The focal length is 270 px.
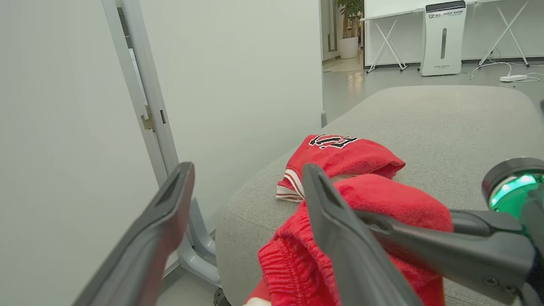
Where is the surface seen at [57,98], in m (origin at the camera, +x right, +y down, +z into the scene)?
(-0.396, -0.102, 0.456)

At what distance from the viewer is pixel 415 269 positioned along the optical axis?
128mm

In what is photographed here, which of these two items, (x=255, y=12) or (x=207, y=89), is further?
(x=255, y=12)

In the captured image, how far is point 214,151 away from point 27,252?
1.658 feet

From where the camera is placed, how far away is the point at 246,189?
554 millimetres

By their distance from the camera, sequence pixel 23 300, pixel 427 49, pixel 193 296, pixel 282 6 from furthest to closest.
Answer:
pixel 427 49 > pixel 282 6 > pixel 193 296 > pixel 23 300

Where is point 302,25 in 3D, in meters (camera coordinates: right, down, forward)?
(0.126, -0.536, 1.167)

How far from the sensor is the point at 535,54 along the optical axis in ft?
9.36

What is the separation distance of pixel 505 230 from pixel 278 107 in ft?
3.26

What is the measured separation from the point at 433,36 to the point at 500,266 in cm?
333.4

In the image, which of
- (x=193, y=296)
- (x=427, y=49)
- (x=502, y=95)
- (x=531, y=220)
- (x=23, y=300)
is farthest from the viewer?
(x=427, y=49)

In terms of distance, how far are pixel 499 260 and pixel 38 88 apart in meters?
0.61

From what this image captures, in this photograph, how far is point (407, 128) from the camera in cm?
69.2

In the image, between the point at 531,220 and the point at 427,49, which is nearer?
the point at 531,220

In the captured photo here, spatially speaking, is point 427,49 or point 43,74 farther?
point 427,49

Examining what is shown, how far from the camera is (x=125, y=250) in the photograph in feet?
0.21

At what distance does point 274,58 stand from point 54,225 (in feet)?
2.82

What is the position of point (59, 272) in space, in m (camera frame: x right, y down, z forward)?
(-0.421, 0.239, 0.483)

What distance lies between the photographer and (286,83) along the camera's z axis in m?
1.11

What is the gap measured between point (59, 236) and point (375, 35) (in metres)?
3.94

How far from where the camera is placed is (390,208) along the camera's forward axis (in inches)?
5.55

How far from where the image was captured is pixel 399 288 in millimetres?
61

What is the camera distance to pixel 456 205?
1.345ft
